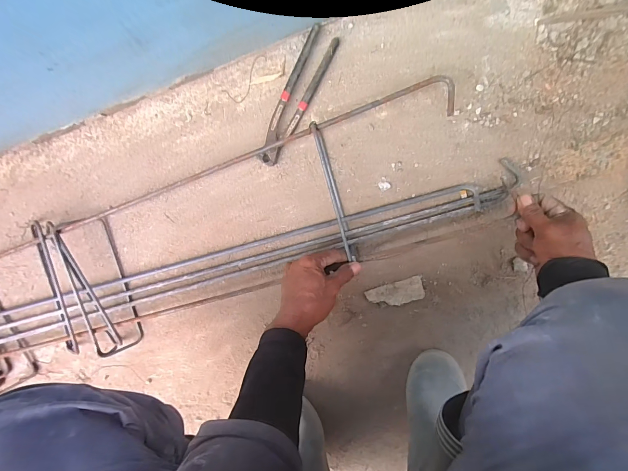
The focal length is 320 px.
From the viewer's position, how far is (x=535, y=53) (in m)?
0.48

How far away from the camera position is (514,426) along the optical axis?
197 mm

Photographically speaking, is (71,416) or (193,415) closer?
(71,416)

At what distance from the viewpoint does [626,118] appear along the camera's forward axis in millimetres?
494

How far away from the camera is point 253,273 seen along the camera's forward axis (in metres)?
0.56

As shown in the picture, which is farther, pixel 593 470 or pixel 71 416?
pixel 71 416

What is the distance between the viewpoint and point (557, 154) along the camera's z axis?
513mm

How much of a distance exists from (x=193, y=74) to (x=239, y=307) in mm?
385

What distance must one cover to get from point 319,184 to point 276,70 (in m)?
0.19

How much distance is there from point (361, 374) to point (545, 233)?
370mm

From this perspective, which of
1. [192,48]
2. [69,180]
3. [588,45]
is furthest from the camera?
[69,180]

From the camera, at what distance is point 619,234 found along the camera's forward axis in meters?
0.53

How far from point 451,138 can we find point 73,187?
0.64 metres

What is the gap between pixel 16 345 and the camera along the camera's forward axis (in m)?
0.59

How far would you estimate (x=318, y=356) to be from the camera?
1.879ft

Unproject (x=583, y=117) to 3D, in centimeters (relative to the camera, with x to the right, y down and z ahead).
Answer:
(42.3, -18.5, 50.1)

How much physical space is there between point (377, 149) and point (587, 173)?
0.34 meters

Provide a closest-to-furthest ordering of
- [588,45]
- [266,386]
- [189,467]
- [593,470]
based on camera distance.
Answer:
[593,470] → [189,467] → [266,386] → [588,45]

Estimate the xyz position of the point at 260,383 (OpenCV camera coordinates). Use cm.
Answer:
(-5.9, 16.5, 35.5)

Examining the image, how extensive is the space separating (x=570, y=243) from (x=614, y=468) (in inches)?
11.89

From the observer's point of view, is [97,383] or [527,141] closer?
[527,141]

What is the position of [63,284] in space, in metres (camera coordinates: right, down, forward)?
(-0.418, 0.082, 0.533)

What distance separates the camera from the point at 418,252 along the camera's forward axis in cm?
54.8
